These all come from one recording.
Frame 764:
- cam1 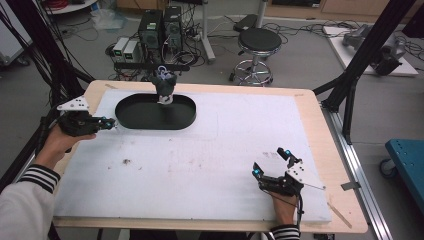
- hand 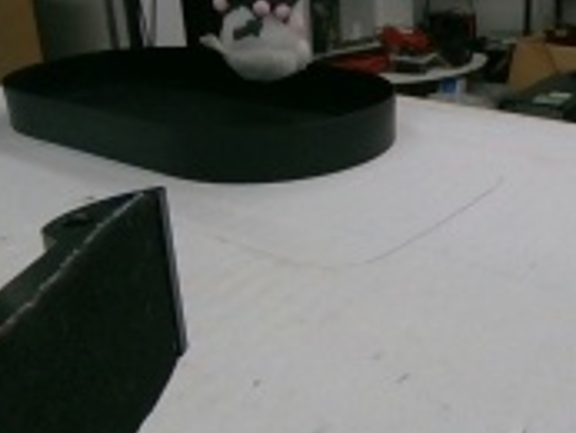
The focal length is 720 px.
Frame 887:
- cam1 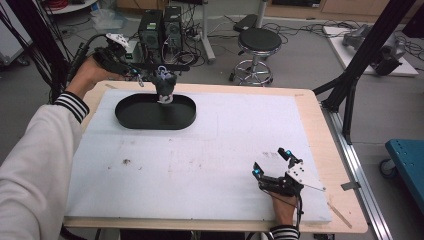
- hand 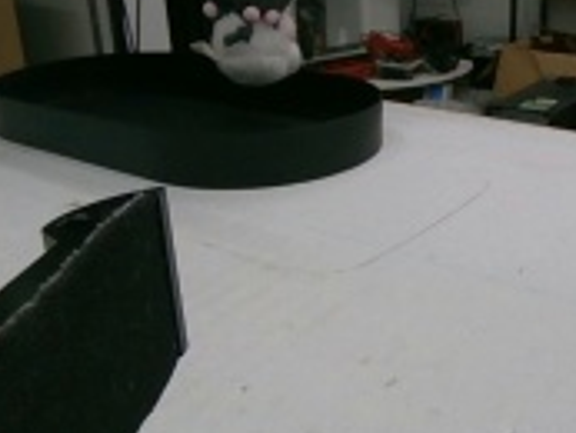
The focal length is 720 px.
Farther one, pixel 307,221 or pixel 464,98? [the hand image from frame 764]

pixel 464,98

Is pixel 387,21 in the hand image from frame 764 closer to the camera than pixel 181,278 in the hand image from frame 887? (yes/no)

no

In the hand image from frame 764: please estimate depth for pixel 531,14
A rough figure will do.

approximately 3.1 meters

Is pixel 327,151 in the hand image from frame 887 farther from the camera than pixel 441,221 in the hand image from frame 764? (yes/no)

yes

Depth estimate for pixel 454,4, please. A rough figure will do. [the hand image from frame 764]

approximately 3.5 meters

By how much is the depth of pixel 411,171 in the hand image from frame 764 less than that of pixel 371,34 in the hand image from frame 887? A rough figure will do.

2.9 meters

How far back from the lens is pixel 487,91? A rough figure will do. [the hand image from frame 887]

approximately 3.1 meters

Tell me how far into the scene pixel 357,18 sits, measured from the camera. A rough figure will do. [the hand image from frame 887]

approximately 3.2 meters

